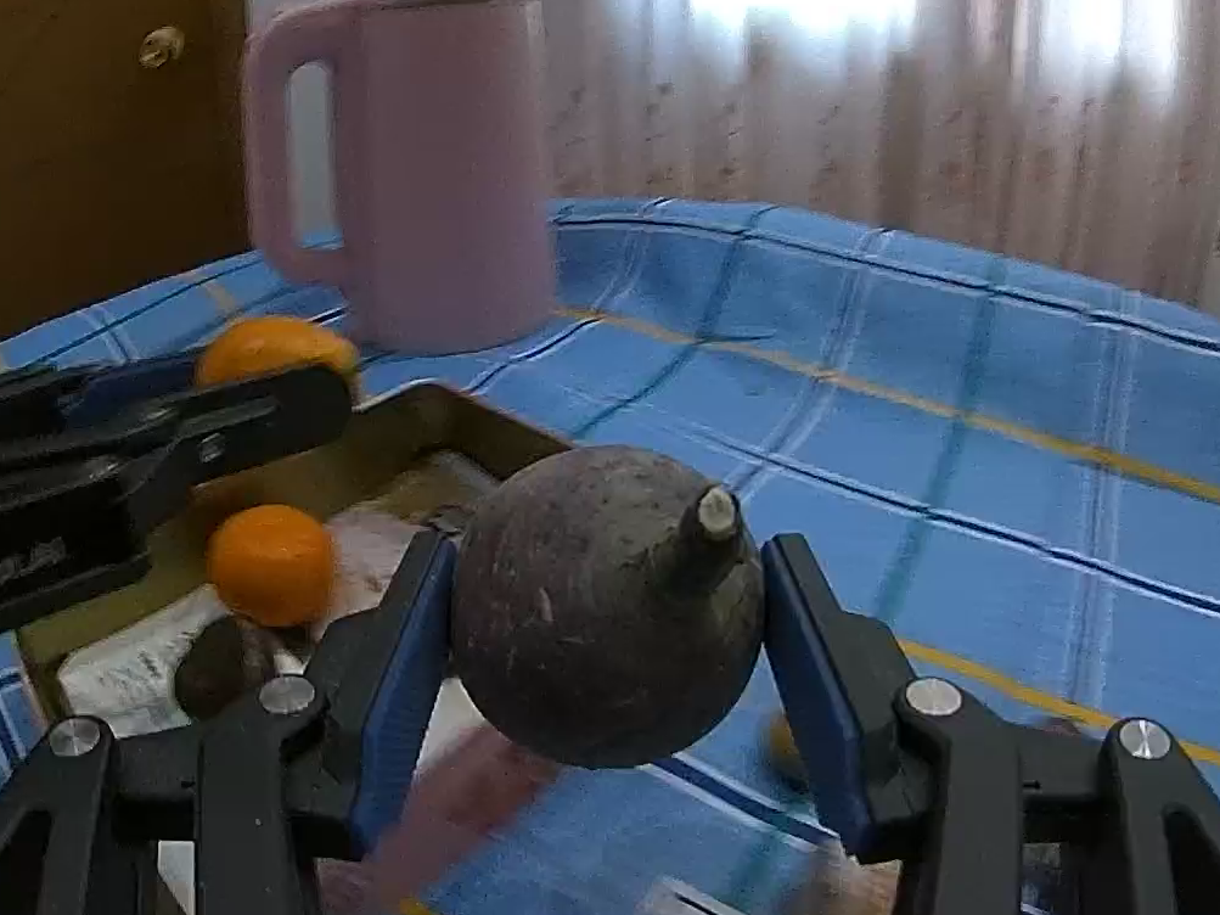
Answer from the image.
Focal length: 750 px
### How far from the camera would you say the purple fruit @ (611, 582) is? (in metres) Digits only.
0.09

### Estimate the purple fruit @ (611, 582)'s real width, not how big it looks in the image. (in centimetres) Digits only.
4

